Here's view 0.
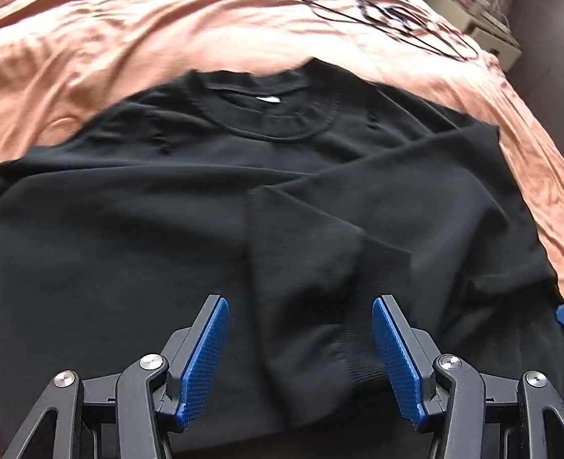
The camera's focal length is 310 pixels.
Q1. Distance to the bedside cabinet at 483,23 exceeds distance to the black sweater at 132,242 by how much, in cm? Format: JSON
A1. {"answer_cm": 69.9}

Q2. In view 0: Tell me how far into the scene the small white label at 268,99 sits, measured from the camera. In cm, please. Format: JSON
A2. {"answer_cm": 29.1}

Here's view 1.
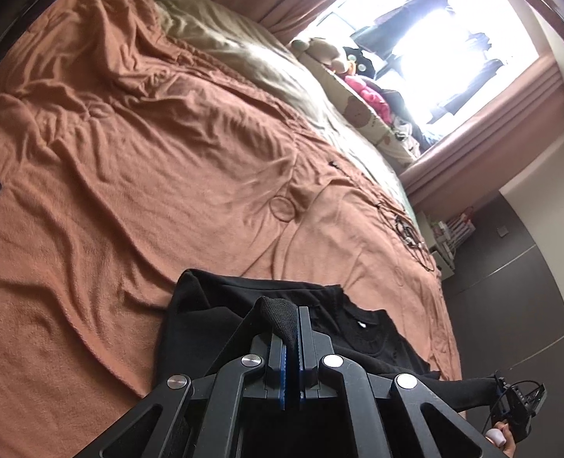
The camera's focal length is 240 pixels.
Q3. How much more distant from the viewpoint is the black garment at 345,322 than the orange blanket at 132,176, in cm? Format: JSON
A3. {"answer_cm": 8.4}

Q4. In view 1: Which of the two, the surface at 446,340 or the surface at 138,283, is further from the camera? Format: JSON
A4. {"answer": "surface at 446,340"}

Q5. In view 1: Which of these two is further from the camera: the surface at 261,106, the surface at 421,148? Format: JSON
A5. {"answer": "surface at 421,148"}

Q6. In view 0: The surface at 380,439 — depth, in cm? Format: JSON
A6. {"answer_cm": 16.7}

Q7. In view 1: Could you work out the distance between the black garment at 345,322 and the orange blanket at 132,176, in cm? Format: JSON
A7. {"answer_cm": 38.0}

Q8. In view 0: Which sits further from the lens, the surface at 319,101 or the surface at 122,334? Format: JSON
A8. {"answer": "surface at 319,101"}

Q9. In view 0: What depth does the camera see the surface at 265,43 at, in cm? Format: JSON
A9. {"answer_cm": 33.2}

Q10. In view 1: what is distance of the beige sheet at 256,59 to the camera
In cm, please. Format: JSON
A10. {"answer_cm": 64.4}

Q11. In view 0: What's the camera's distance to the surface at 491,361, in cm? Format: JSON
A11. {"answer_cm": 20.7}

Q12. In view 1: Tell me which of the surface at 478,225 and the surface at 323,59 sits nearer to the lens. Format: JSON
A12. {"answer": "surface at 323,59"}

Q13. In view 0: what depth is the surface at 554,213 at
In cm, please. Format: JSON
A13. {"answer_cm": 33.8}

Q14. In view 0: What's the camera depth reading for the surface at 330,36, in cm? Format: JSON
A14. {"answer_cm": 37.8}

